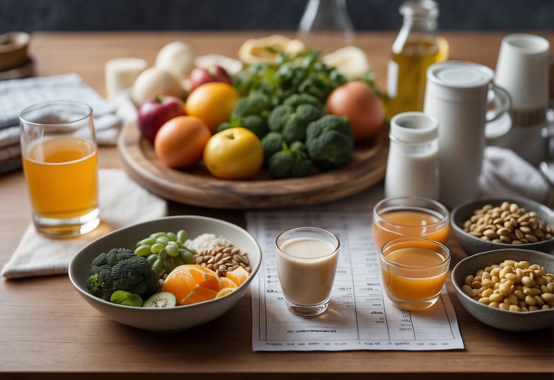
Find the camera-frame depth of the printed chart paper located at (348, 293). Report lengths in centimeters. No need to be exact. 87 cm
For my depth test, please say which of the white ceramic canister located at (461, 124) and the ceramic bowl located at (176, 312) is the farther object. The white ceramic canister
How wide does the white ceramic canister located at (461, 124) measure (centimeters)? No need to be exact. 9 cm
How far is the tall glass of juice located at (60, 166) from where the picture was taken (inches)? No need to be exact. 36 in
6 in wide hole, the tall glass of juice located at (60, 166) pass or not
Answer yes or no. Yes
